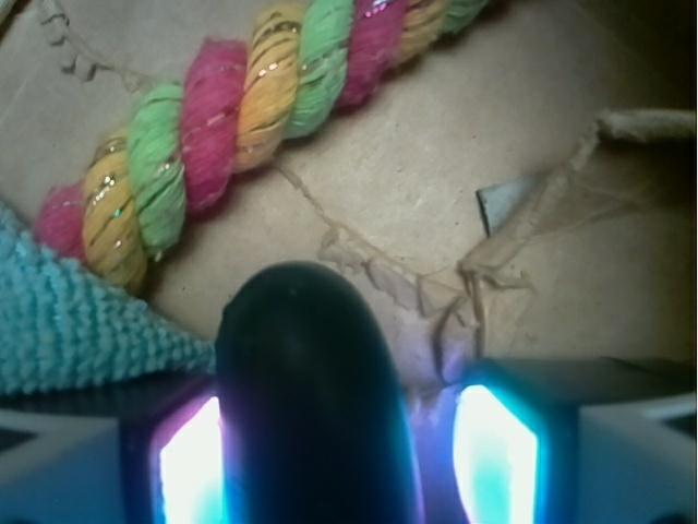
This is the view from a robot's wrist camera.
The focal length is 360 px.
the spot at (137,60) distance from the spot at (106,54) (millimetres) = 6
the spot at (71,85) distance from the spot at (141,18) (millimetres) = 16
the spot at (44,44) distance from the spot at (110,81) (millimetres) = 15
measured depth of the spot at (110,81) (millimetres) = 54
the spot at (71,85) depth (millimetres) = 54
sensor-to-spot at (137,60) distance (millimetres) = 54
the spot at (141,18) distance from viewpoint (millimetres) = 54
